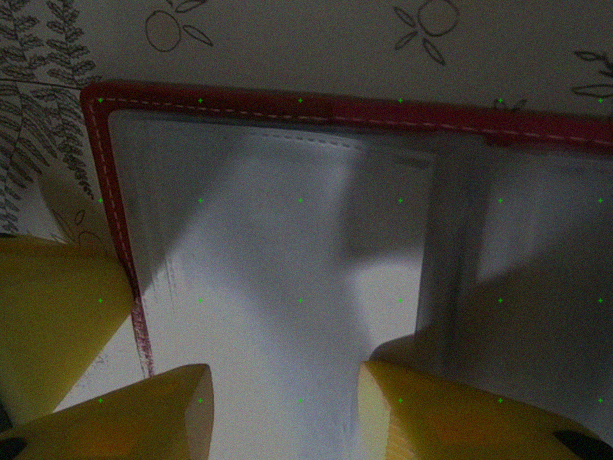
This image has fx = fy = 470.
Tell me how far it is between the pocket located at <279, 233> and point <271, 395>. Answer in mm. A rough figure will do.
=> 48 millimetres
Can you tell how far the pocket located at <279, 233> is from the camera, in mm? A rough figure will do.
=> 92 millimetres
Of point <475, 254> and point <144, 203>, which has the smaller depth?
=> point <475, 254>
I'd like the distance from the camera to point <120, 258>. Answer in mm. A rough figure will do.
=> 119 millimetres
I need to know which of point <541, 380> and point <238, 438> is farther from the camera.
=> point <238, 438>
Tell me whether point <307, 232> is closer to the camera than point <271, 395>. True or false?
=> true
